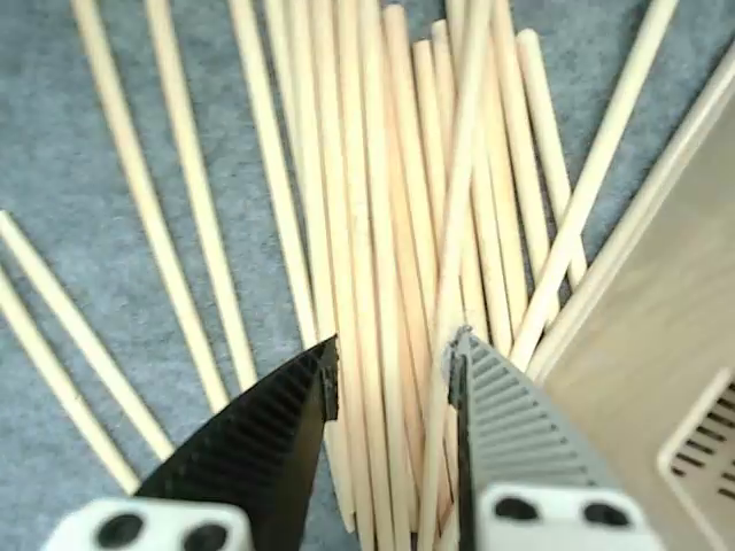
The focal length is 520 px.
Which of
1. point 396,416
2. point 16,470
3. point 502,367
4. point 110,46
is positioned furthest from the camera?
point 16,470

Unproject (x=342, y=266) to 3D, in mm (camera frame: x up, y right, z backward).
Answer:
(2, -7, -145)

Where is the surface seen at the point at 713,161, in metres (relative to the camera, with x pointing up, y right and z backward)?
(0.030, 0.091, -0.136)

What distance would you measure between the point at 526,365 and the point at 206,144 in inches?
4.37

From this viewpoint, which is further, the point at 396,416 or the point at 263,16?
the point at 396,416

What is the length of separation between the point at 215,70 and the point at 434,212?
0.225ft

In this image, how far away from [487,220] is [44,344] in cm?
13.9

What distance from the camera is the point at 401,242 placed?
5.60 inches

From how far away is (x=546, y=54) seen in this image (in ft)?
0.431

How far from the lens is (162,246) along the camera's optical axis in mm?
147

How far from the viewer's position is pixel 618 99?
5.20 inches

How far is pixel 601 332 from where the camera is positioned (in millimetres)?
148

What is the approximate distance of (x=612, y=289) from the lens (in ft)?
0.485

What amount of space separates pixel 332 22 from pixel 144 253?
0.083 metres

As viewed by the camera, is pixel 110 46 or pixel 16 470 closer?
pixel 110 46

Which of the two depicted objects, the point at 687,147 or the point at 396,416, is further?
the point at 396,416

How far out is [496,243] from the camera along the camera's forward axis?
14.1 cm

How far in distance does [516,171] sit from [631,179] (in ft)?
0.105

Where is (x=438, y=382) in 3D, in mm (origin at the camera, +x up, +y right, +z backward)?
(-32, 21, -155)

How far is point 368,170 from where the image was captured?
0.137 m

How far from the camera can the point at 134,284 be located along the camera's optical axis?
0.155m

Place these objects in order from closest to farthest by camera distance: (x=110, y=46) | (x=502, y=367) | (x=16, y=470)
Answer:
(x=502, y=367) → (x=110, y=46) → (x=16, y=470)

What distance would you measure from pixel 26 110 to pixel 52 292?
2.03 inches
